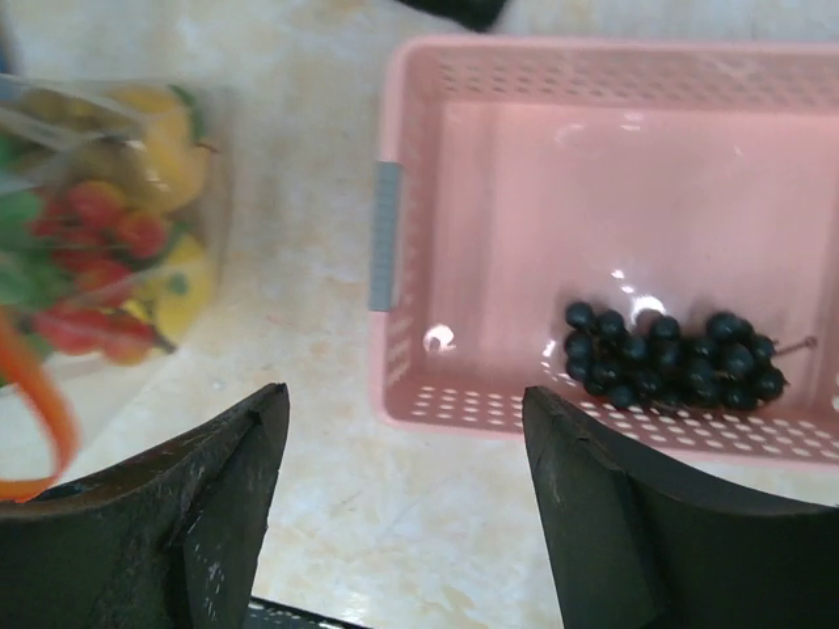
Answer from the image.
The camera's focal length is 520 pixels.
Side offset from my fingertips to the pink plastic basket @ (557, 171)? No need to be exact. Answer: Right: 10 cm.
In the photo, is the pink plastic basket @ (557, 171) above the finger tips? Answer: Yes.
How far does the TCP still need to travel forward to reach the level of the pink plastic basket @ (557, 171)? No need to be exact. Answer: About 21 cm.
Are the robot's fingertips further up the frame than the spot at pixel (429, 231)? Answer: No.
